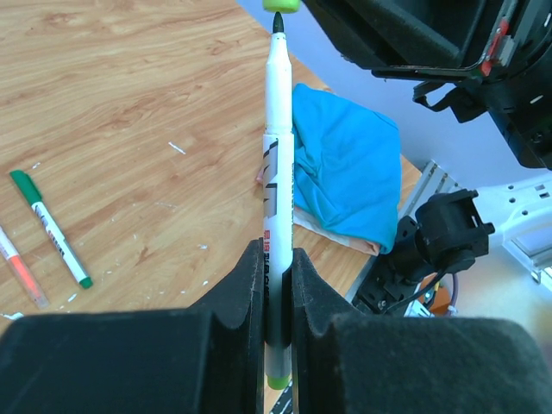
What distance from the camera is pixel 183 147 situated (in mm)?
451

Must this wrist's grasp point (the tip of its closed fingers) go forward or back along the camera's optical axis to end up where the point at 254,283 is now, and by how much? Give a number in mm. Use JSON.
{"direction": "back", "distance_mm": 50}

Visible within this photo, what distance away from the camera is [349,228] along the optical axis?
0.454 m

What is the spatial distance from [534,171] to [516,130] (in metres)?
0.500

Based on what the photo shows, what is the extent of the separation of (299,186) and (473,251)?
227mm

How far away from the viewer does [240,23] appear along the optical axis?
26.34 inches

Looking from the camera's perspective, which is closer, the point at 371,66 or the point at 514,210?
the point at 371,66

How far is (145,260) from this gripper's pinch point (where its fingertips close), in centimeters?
25.0

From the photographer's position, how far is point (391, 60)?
0.139m

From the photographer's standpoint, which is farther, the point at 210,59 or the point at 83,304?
the point at 210,59

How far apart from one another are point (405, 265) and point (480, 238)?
0.378 feet

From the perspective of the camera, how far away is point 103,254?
33.8 centimetres

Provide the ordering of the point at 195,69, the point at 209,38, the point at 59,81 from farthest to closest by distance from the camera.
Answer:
the point at 209,38, the point at 195,69, the point at 59,81

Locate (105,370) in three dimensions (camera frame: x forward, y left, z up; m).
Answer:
(0.031, 0.016, -0.015)

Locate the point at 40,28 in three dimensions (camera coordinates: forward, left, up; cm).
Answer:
(44.8, 32.3, 24.4)

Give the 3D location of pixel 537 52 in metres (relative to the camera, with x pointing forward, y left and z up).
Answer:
(0.168, -0.129, 0.080)

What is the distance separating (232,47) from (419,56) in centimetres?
56.7

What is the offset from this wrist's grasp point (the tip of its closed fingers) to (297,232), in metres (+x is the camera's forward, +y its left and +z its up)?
(0.310, -0.022, -0.012)

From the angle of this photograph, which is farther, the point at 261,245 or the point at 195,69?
the point at 195,69

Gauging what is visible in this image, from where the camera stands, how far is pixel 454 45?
0.405ft

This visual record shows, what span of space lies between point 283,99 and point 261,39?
0.654 metres

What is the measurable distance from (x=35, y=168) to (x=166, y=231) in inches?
5.86

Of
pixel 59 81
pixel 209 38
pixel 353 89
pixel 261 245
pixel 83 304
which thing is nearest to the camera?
pixel 261 245

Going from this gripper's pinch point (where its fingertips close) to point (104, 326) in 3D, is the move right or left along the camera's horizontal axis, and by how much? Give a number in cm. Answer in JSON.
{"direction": "left", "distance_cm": 1.7}

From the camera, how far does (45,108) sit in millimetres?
391

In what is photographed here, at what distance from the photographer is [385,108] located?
0.709 metres

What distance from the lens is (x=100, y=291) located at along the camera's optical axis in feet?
1.046
